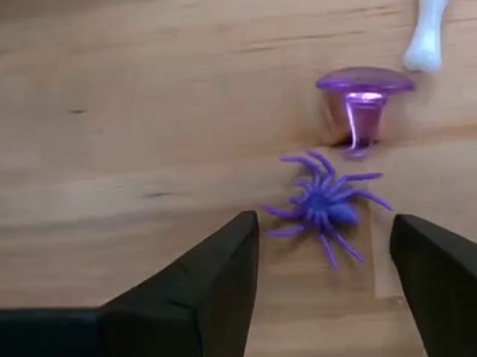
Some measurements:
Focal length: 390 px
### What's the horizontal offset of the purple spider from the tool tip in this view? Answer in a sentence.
Taken left-right from the claw, the purple spider is located 3mm left.

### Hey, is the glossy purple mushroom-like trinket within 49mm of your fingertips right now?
Yes

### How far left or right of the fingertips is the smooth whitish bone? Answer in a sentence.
The horizontal offset in the image from the tool tip to the smooth whitish bone is 23mm right.

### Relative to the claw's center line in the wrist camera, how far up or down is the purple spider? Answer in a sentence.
The vertical component of the purple spider's offset from the gripper axis, in the wrist image, is 6mm up.

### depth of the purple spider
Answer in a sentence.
From the viewpoint of this photo, the purple spider is 107mm away.

